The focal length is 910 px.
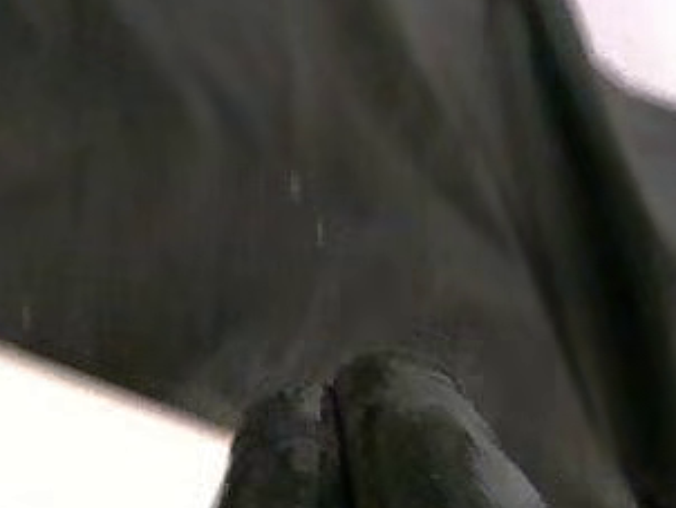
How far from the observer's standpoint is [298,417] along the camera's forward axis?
0.080m

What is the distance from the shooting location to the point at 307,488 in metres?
0.069

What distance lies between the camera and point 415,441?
6.9cm

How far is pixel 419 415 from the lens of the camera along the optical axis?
0.072m
